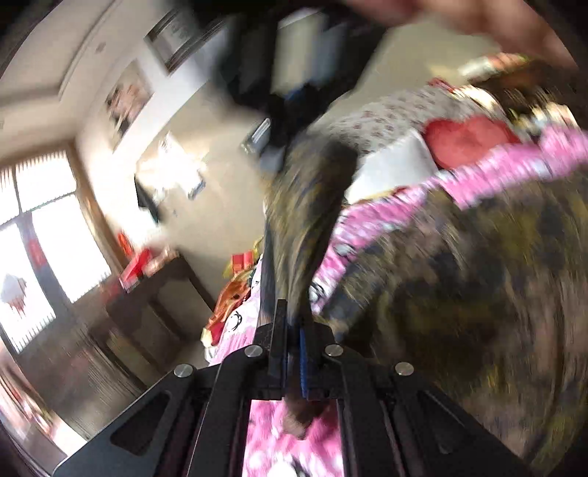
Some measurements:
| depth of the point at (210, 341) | 0.58 m |
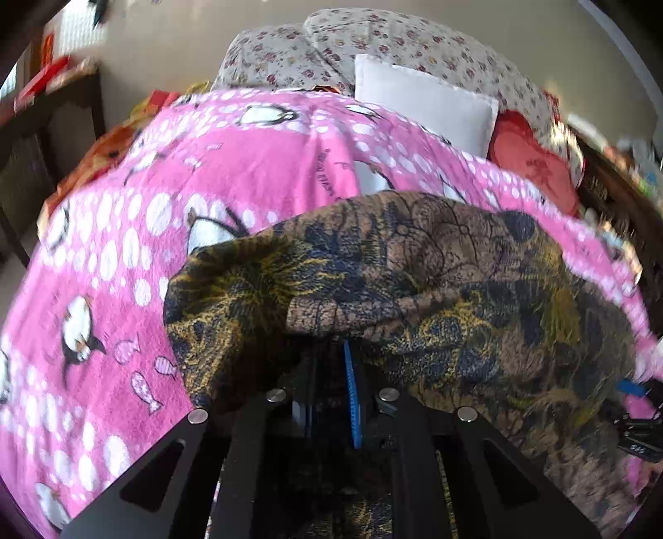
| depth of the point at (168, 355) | 0.10 m |
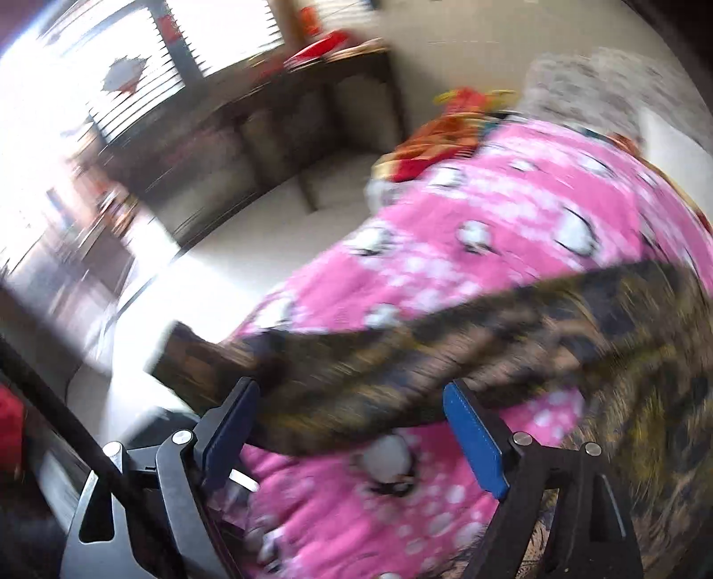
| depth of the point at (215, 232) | 1.80 m |
